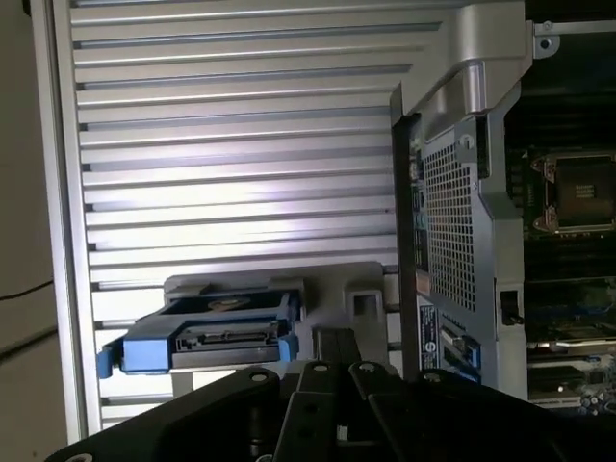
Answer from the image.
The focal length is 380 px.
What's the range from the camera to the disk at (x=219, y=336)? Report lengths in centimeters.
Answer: 23.0 cm.
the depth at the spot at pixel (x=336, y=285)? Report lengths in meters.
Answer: 0.378 m.
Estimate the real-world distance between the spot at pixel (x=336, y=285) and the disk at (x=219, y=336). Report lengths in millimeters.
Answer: 169 mm.
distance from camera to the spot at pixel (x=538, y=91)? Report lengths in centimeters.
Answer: 34.6 cm.
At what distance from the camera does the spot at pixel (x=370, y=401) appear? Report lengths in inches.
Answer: 3.8 in.
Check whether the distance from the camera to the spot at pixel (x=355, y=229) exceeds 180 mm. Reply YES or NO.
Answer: YES.
